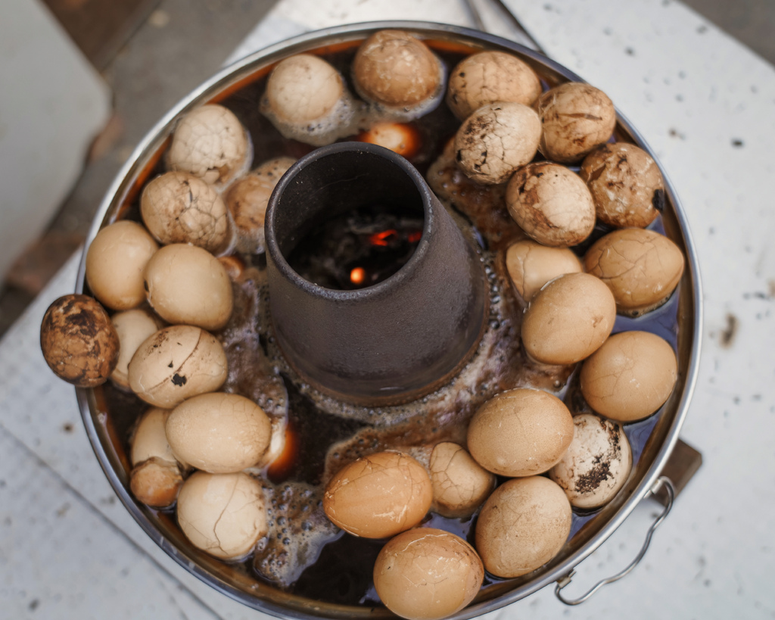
Input: Looking at the picture, what's the actual width of the cracked eggshell seen at (379, 495)? A rough figure will do. Use a full sentence.
Output: The real width of the cracked eggshell seen at (379, 495) is roughly 42 mm.
Input: How far off is the cracked eggshell seen at (379, 495) from whoever took this picture? A rough figure will do. Use a full sentence.
Output: The camera is separated from the cracked eggshell seen at (379, 495) by 410 mm.
Input: Need the pot handle's length. A rough figure will do. Use a full sentence.
Output: The length of the pot handle is about 88 mm.
Input: In this picture, how far from the camera is the pot handle? A rough figure will do. Use a full sentence.
Output: Judging by eye, the pot handle is 464 mm from the camera.
